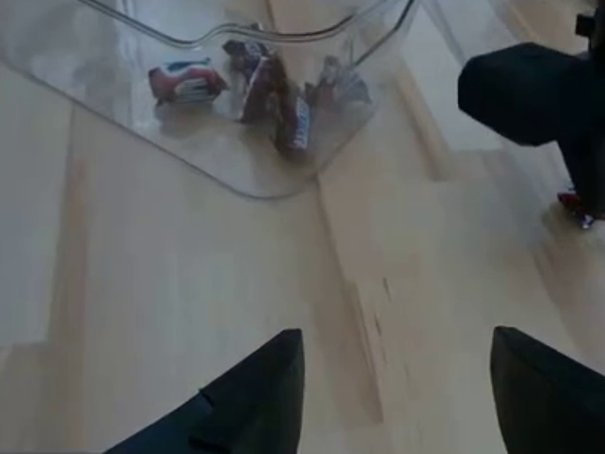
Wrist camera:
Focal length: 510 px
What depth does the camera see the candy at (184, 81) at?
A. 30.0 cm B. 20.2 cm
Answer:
A
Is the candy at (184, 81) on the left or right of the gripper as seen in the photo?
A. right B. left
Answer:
B
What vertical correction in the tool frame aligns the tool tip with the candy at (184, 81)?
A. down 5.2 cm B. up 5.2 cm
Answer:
B
